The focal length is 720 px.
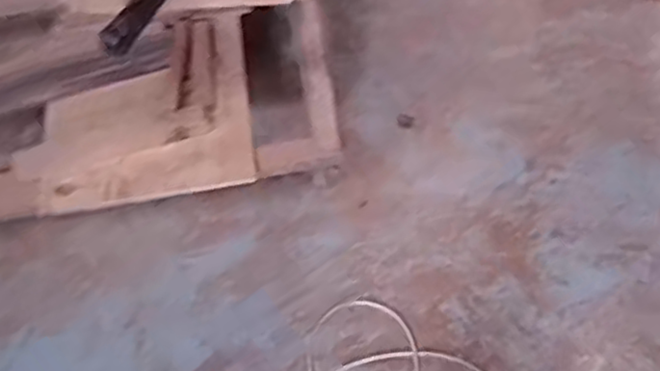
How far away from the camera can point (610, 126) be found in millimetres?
1702

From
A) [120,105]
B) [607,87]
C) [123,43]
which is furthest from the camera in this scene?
[607,87]

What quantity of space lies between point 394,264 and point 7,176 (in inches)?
32.63

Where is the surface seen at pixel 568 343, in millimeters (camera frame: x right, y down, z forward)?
(470, 312, 1381)

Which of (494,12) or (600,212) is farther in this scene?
(494,12)

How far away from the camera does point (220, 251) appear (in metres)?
1.67

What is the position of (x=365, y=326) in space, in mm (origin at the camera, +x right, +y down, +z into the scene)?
(74, 290, 1457)

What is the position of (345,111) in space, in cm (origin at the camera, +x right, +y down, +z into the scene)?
(3.9, -17.3, 176.8)

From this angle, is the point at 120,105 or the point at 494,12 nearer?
the point at 120,105

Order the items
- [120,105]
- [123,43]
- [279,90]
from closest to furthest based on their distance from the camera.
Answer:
[123,43], [120,105], [279,90]

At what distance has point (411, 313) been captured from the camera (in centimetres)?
153.7

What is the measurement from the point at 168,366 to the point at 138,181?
0.39 meters

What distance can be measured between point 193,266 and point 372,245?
0.41 meters

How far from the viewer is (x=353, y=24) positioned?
1.94m

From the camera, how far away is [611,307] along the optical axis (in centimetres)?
144.5

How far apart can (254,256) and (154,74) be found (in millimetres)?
451

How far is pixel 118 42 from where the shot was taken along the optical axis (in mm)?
929

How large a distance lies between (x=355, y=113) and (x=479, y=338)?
632 mm

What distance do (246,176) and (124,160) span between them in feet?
0.82

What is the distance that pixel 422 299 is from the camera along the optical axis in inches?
60.91

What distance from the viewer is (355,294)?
1568mm

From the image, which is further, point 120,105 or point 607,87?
point 607,87

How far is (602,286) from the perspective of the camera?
146.0cm
